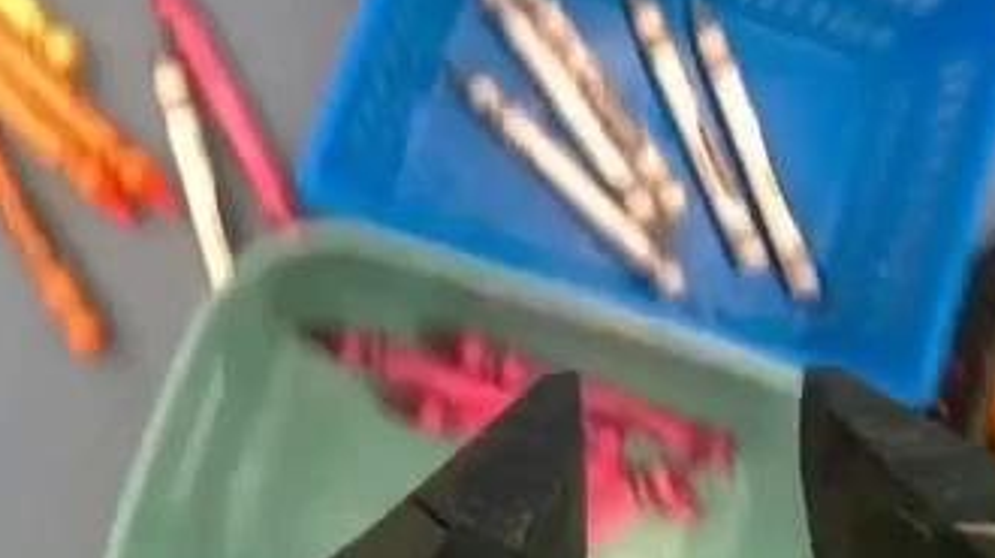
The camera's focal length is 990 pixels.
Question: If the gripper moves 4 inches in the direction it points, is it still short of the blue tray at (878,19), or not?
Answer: yep

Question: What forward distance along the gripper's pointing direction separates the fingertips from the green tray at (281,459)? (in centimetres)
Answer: ~12.5 centimetres

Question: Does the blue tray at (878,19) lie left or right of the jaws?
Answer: right

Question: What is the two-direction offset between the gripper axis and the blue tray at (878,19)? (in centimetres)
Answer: right: 6.7 centimetres, up: 2.3 centimetres

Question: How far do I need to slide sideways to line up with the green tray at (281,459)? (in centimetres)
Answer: left: 9.3 centimetres

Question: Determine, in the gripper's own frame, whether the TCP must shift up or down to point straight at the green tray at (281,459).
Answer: down

